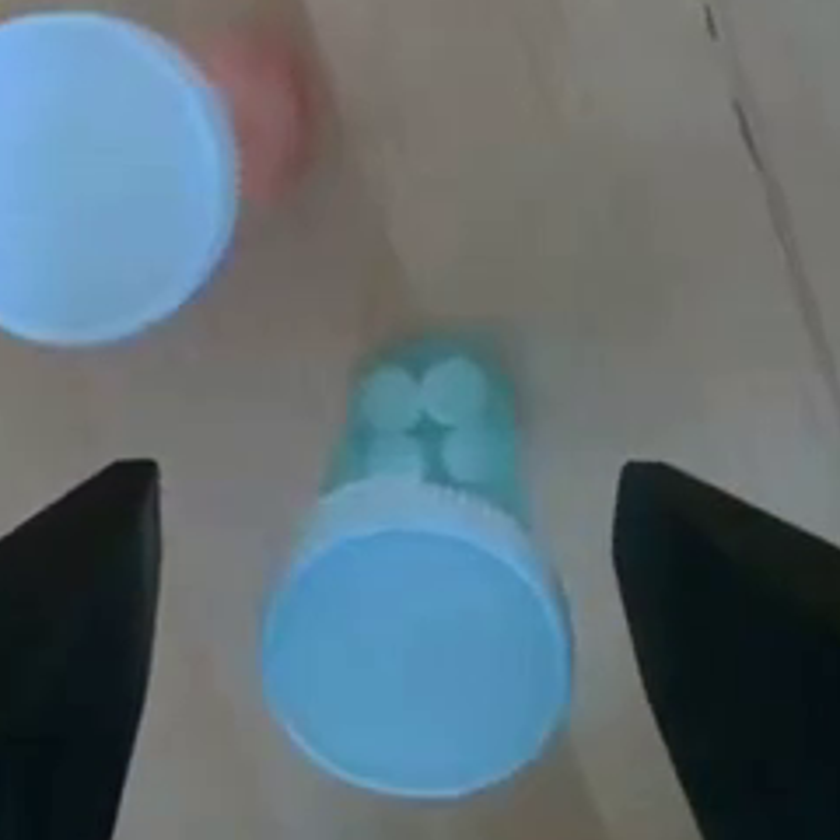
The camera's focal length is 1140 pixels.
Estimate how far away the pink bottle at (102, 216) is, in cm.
8.7
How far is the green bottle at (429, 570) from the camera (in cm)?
9.1
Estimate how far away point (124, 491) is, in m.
0.094
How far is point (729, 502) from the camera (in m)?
0.093
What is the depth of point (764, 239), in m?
0.139
